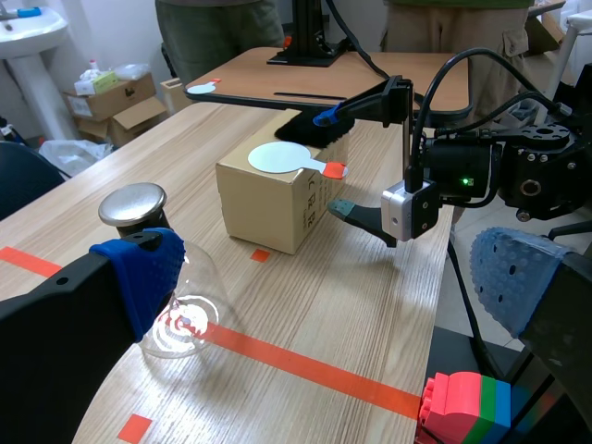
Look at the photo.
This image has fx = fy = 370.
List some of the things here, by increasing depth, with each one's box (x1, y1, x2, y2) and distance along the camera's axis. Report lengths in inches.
1. colorful toy block: [415, 372, 510, 444]; 9.9 in
2. clear glass jar: [99, 183, 228, 359]; 12.3 in
3. cardboard box: [216, 110, 349, 254]; 15.8 in
4. dark chair: [0, 142, 65, 220]; 23.0 in
5. black monitor stand: [267, 0, 351, 67]; 40.7 in
6. white sink: [0, 7, 68, 59]; 71.4 in
7. white plastic bag: [40, 141, 113, 177]; 75.3 in
8. cardboard box: [160, 79, 193, 116]; 76.4 in
9. cardboard box: [75, 71, 117, 96]; 81.4 in
10. cardboard box: [64, 74, 155, 121]; 81.4 in
11. cardboard box: [77, 97, 166, 147]; 84.1 in
12. white plastic bag: [113, 64, 151, 80]; 86.1 in

